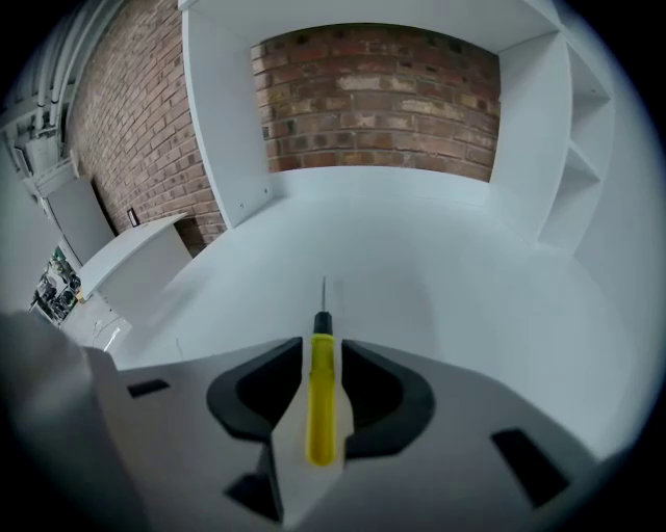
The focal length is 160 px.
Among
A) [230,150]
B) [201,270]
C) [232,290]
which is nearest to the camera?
[232,290]

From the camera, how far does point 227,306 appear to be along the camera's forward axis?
0.513ft

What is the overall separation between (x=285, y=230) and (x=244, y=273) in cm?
12.2

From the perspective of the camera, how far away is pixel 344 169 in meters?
0.402

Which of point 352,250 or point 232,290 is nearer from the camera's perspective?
point 232,290

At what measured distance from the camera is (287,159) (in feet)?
1.512

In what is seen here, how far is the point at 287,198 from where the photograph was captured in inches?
17.78

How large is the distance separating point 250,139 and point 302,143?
172mm

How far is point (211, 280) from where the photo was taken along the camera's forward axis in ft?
0.622

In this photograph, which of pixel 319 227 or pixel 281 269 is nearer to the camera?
pixel 281 269

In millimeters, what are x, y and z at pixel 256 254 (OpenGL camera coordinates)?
(-110, 18, -231)

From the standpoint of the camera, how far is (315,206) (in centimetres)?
38.1

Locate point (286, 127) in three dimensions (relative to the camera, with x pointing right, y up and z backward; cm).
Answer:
(-12.8, 43.6, -39.1)

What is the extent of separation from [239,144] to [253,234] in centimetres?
23.0

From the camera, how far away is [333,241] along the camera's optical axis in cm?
24.8

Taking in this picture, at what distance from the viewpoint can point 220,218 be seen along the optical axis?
658 millimetres

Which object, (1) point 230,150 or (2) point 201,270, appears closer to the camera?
(2) point 201,270

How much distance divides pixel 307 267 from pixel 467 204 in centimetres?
53.2

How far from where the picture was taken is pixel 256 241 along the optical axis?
260 mm

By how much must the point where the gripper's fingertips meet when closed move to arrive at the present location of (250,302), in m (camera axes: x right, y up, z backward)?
(-0.077, 0.012, -0.053)

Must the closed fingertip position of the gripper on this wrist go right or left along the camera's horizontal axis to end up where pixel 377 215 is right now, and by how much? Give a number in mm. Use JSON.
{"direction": "right", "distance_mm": 114}

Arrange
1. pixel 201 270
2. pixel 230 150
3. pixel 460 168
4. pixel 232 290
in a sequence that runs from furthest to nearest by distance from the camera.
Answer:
pixel 460 168
pixel 230 150
pixel 201 270
pixel 232 290

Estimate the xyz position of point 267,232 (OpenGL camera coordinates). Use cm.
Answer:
(-11.3, 6.3, -28.5)

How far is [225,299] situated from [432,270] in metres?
0.260

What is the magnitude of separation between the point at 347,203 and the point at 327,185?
0.106m

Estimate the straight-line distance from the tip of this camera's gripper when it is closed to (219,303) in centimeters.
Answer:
12.9
